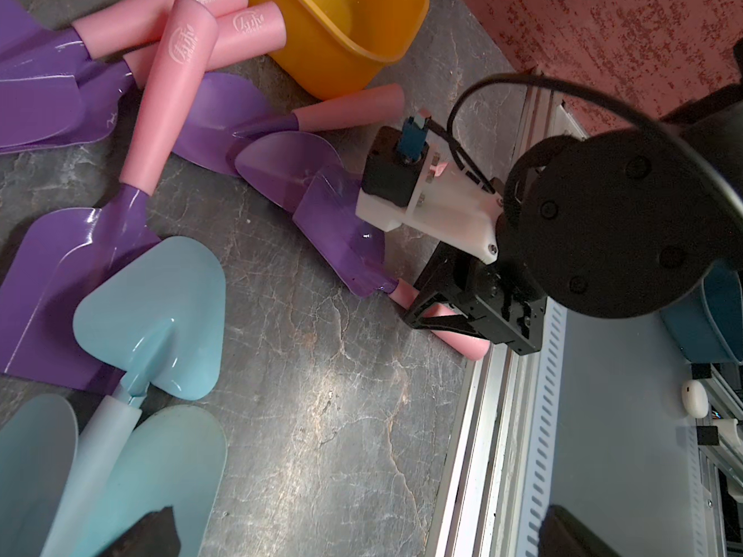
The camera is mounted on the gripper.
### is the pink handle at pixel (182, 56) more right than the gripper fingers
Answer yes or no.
No

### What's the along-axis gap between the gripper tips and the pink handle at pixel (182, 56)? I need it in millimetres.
Approx. 178 millimetres

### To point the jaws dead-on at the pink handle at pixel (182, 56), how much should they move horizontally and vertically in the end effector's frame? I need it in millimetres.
93 millimetres to the left, then 113 millimetres up

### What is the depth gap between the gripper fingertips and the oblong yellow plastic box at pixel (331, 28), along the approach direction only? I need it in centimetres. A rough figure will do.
Approx. 25 centimetres

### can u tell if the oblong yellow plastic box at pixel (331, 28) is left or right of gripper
Left

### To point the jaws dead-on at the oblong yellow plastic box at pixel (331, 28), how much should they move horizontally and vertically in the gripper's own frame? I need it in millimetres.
16 millimetres to the left, then 135 millimetres up

